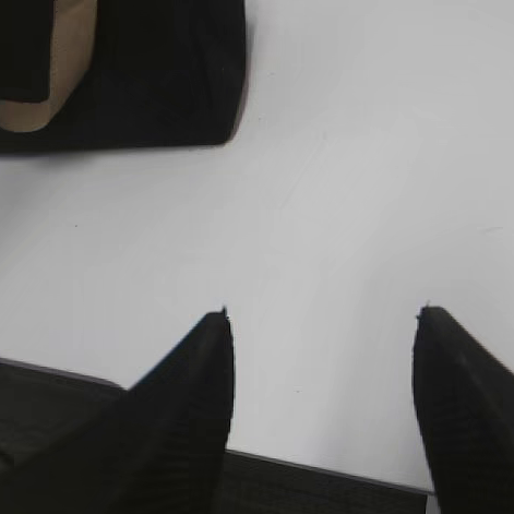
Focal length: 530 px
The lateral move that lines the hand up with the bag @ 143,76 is 0.11 metres to the left.
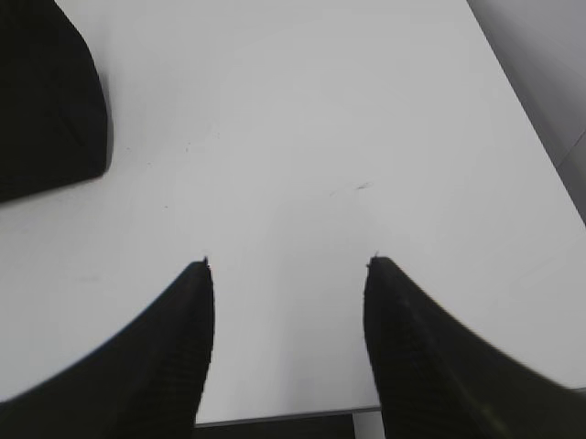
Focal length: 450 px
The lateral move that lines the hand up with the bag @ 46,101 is 0.17 metres to the left.
